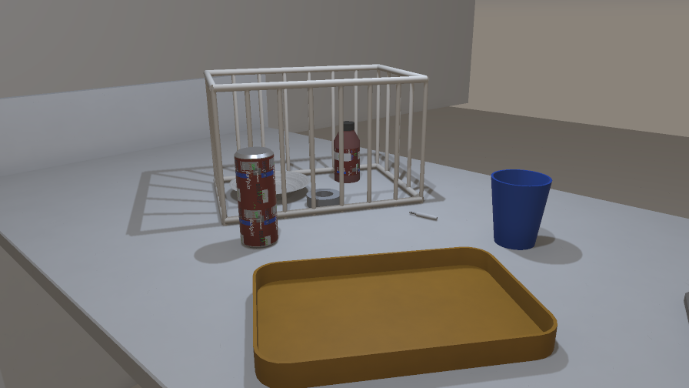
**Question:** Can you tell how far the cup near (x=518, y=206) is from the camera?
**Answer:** 68.5 centimetres.

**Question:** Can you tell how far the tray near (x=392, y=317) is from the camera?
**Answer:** 55.0 centimetres.

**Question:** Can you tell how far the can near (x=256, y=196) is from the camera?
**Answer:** 69.4 centimetres.

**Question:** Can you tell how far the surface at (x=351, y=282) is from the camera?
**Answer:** 62.4 centimetres.

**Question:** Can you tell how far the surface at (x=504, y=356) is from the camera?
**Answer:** 47.7 centimetres.

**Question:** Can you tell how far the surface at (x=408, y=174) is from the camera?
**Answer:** 92.8 centimetres.

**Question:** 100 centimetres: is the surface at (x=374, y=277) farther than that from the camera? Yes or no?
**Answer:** No.

